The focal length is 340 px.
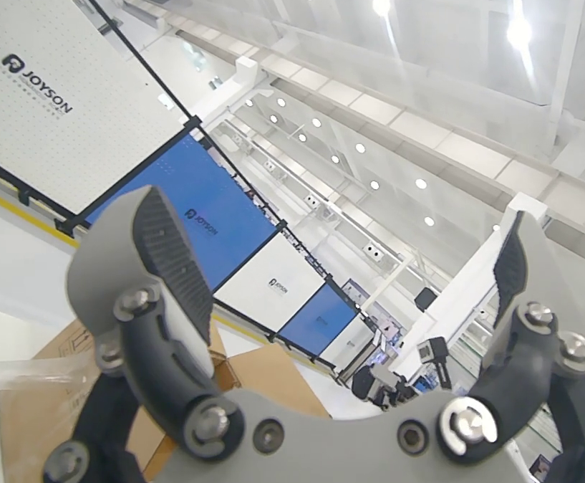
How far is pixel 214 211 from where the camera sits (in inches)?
121.99

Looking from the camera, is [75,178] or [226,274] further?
[226,274]

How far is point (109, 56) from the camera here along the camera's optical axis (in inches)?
79.73

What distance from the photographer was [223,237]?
332.6 centimetres

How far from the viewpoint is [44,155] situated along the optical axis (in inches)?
85.29

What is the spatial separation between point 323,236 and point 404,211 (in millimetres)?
2033

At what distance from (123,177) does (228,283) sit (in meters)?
1.591

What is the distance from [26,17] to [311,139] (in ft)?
23.598

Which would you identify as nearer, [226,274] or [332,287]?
[226,274]

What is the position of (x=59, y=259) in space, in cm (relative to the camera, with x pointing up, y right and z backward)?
(-10.2, -136.2, -218.1)

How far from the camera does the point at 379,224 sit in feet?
26.255

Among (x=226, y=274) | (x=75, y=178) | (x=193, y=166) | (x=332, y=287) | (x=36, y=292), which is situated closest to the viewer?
(x=36, y=292)

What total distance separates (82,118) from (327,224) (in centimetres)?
624.4

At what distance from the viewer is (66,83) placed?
200.2cm

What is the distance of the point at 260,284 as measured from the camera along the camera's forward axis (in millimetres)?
4014

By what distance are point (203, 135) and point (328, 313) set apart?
3.251 m

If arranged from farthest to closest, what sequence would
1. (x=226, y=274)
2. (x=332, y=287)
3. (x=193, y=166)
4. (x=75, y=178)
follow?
(x=332, y=287) → (x=226, y=274) → (x=193, y=166) → (x=75, y=178)

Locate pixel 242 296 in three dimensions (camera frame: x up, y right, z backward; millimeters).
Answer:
(-594, -535, -3963)

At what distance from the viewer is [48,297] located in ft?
6.101

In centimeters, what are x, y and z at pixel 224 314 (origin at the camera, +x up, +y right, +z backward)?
(-77.3, -71.5, -392.1)

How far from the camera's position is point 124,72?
2.115 metres

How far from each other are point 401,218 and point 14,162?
7185mm
